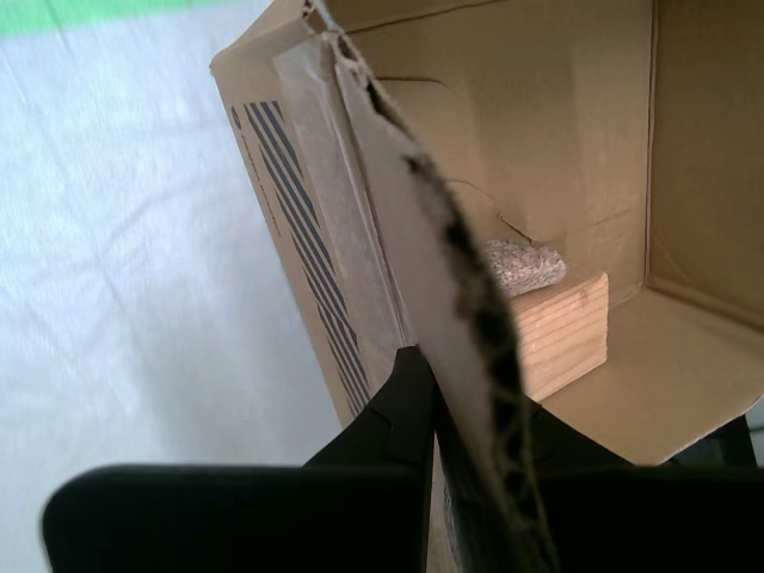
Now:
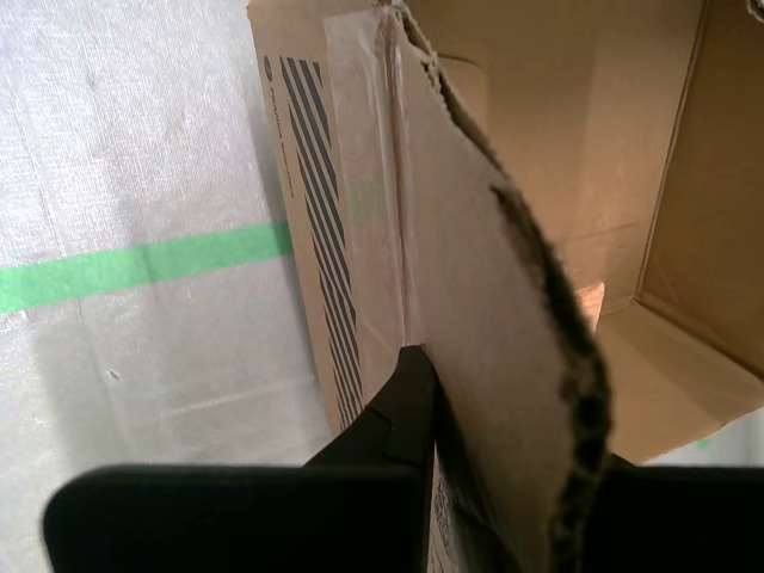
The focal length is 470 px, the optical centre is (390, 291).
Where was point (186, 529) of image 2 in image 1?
on the gripper
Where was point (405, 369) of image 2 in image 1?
on the gripper
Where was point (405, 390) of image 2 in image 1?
on the gripper
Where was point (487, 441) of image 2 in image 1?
on the gripper
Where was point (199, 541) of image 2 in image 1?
on the gripper
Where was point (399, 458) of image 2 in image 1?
on the gripper
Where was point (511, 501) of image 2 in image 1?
on the gripper
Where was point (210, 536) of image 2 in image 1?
on the gripper
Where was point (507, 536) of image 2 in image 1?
on the gripper
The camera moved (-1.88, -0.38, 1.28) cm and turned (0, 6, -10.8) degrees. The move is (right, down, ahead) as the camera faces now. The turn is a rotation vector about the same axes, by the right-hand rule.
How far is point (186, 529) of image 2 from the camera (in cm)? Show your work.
Same point in image 1: it moves with the camera, so can't triangulate
Depth: about 3.5 cm
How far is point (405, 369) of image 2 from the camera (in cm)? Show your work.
Same point in image 1: it moves with the camera, so can't triangulate
Depth: about 9.1 cm
